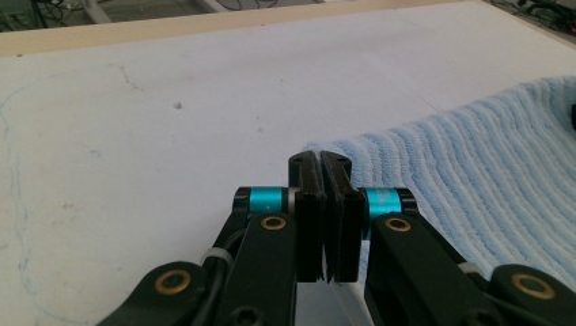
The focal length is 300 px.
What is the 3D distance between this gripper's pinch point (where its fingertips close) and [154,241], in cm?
8.2

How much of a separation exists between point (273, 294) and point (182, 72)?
0.214 metres

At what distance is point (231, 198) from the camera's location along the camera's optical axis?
160 millimetres

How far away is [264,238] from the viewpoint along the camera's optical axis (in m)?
0.066

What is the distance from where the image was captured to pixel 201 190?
0.526 feet

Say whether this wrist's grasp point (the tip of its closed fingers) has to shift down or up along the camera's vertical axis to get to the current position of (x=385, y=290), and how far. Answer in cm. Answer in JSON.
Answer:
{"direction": "down", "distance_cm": 2.3}

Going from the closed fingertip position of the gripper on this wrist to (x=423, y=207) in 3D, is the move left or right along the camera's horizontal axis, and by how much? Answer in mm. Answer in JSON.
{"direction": "right", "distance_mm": 69}

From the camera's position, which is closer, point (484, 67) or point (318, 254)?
point (318, 254)

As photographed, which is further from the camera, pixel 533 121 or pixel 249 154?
pixel 533 121

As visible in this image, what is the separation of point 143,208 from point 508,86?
1.153 feet

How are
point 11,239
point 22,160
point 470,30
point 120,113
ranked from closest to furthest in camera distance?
point 11,239, point 22,160, point 120,113, point 470,30

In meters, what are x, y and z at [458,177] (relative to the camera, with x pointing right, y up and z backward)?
(0.110, -0.009, -0.189)

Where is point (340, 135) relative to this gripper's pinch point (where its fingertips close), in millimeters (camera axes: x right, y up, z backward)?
(27, 27, -95)

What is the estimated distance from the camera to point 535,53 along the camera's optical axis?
37.1cm

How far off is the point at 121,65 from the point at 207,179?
0.128 metres

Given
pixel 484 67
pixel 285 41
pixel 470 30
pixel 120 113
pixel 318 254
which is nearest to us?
pixel 318 254

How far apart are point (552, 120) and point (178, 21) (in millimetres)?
342

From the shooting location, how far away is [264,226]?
7.0 cm

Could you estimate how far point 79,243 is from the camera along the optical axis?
0.432 ft

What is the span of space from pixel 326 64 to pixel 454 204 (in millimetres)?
161

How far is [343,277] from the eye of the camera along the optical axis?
0.083 metres

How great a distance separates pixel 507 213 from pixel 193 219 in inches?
7.47

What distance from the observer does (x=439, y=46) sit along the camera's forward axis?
0.338 m

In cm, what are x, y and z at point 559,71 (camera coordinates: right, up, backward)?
(31.9, 10.8, -34.5)

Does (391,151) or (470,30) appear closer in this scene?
(391,151)

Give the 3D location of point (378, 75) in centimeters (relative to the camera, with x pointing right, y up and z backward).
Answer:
(8.3, 8.1, -27.2)

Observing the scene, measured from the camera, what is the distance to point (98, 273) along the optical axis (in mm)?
125
